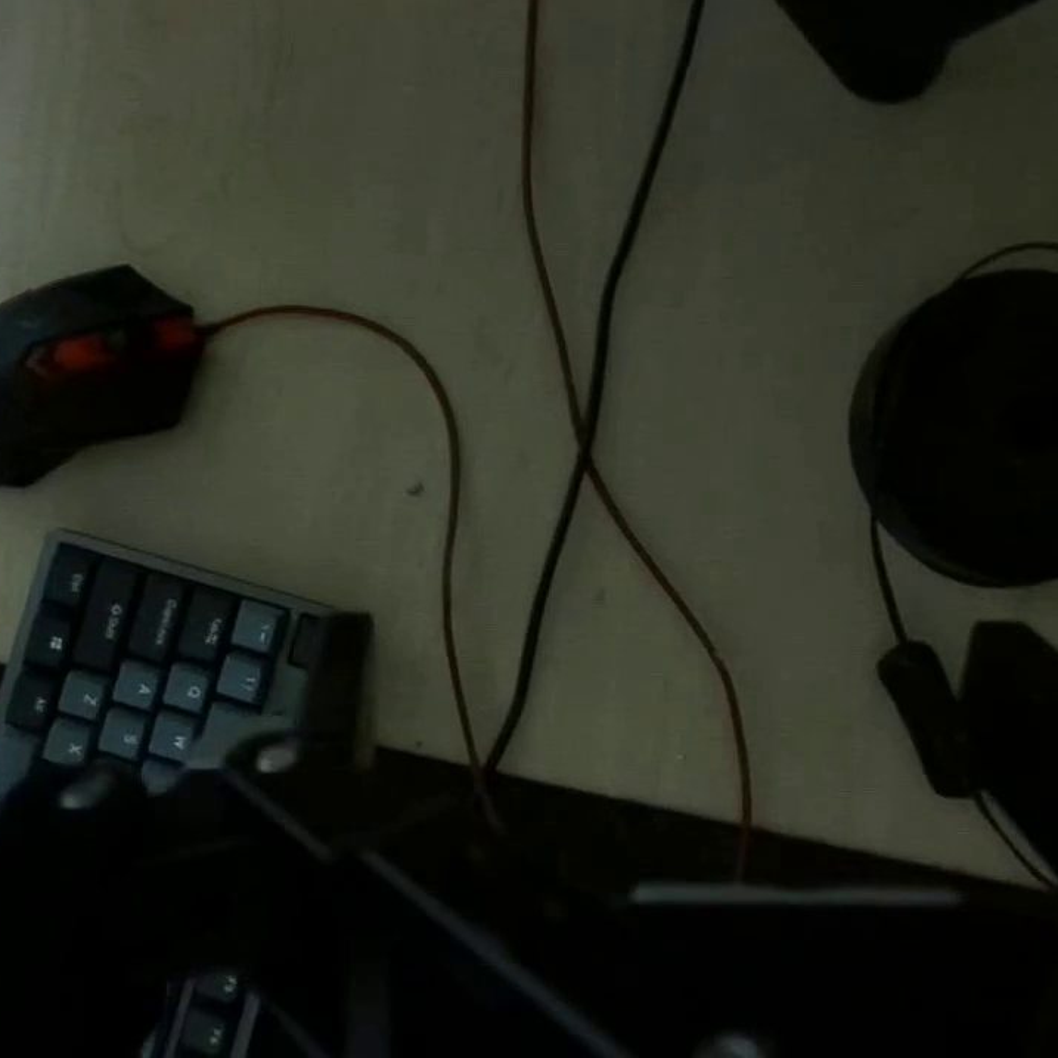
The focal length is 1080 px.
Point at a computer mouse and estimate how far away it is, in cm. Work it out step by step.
Position in the image: (56, 377)
Opposite edges: (22, 295), (84, 448)
Span in pixels = √((84 - 22)² + (448 - 295)²) = 165 px
True span ≈ 6.2 cm
Distance = focal length · true span / span in pixels = 1080 · 6.2 / 165 = 40.6 cm
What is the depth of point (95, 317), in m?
0.411
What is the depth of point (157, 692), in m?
0.402
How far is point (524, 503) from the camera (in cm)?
43.0
